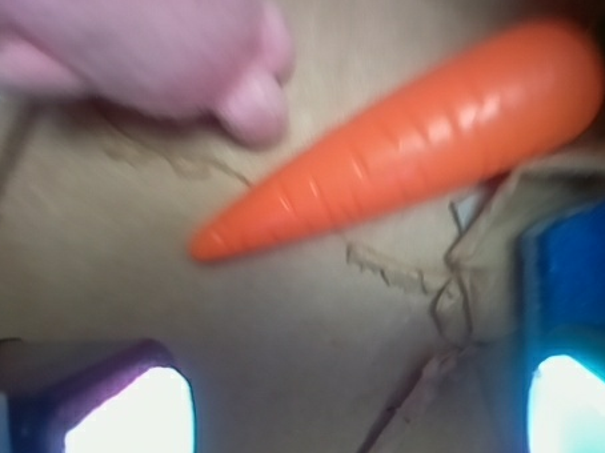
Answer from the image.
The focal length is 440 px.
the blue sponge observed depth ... 10.0 centimetres
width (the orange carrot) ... 2.3 centimetres
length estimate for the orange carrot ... 9.8 centimetres
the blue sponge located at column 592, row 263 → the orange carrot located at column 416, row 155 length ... 5.1 centimetres
